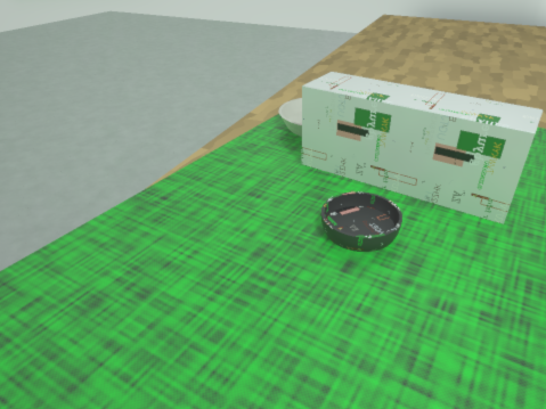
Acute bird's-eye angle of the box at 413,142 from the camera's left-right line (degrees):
35
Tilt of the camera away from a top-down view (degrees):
57
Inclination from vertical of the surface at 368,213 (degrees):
89
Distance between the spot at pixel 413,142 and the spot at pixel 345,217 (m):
0.09
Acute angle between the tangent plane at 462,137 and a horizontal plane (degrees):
90
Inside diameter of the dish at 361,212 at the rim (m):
0.06
